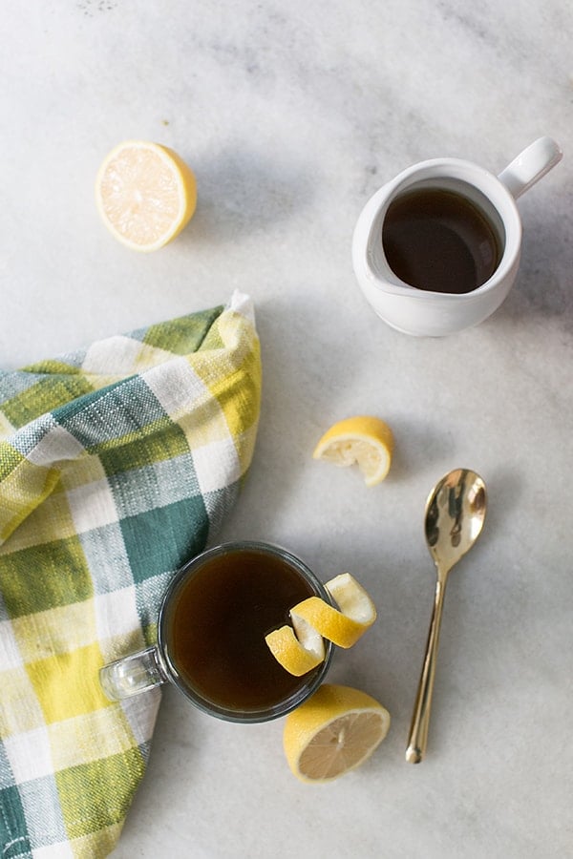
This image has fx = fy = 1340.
Planning a pinch grasp on the spoon handle seen at [425, 683]: how wide is it (inches)? Leave out the unit.
=> 0.3
Planning a pinch grasp on the glass mug seen at [225, 635]: how wide is it (inches)? Leave out the unit.
=> 4.6
What's the real length of the gold spoon, longest dimension (inches)? Leave out the unit.
=> 6.2
What's the end-to-end length of the spoon handle seen at [425, 683] (inches)? Leave out the unit.
=> 3.9
Distance between the spoon handle seen at [425, 683] and the gold spoon seen at [446, 552] please
Use inches. Leave out the unit.
=> 2.7
In this picture, how far from the camera is the gold spoon (inches)? Leave out the unit.
=> 27.9
